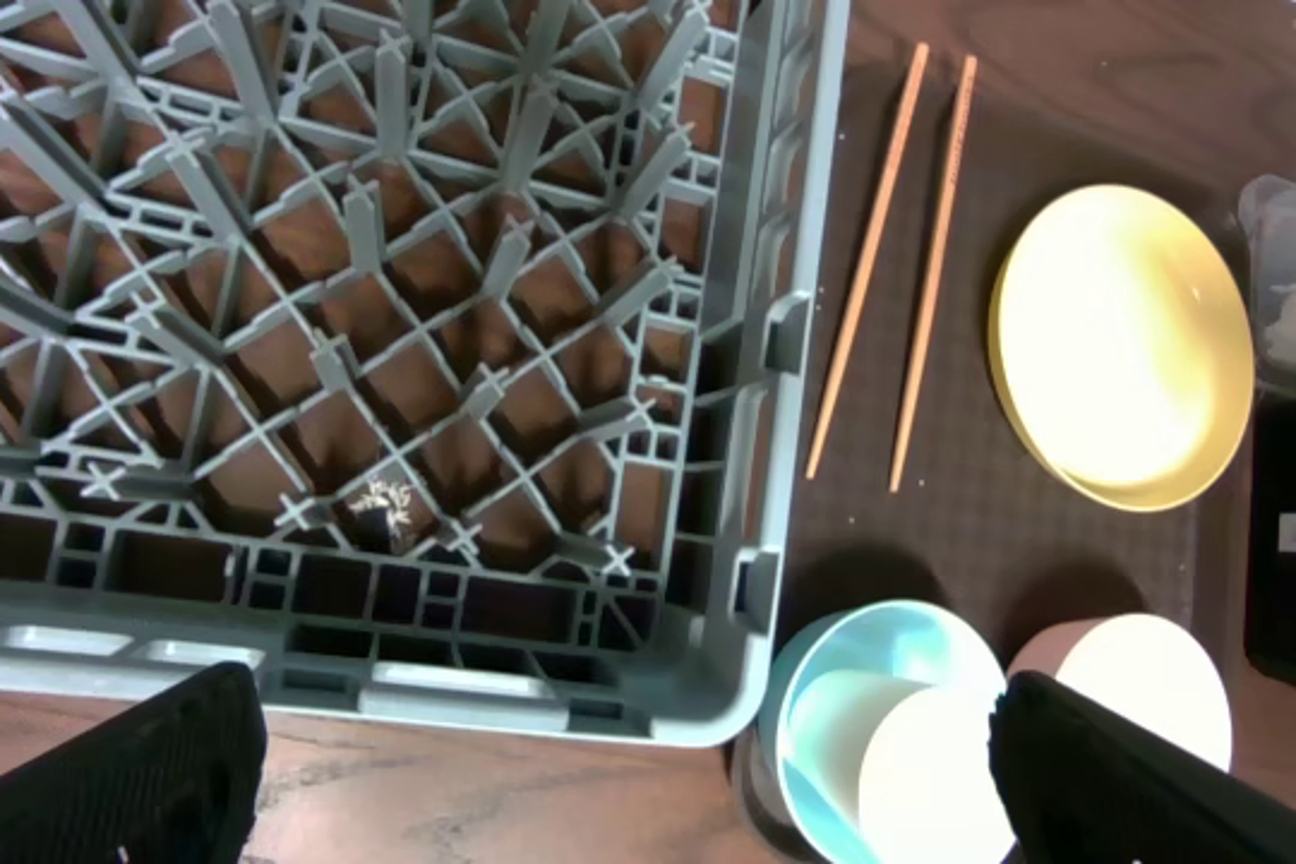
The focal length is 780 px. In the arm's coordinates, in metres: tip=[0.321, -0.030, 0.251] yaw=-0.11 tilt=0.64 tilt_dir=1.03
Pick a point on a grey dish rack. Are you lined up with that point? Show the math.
Grey dish rack: at (121, 531)
Going straight down, the gripper lands at: (450, 578)
Error right in the picture ≈ -0.124 m
Error up in the picture ≈ 0.019 m
Picture right, in the arm's axes = (cos(yaw), sin(yaw)) = (cos(-0.11), sin(-0.11)) = (0.994, -0.110)
Picture up, in the arm's axes = (-sin(yaw), cos(yaw)) = (0.110, 0.994)
Move = error right × picture right + error up × picture up = -0.124 × (0.994, -0.110) + 0.019 × (0.110, 0.994) = (-0.121, 0.033) m
Goal = tip + move = (0.321, -0.030) + (-0.121, 0.033) = (0.200, 0.003) m
Distance to move = √((-0.121)² + 0.033²) = 0.125 m
Lined up (within 0.02 m)? 0.125 ≥ 0.02, so no
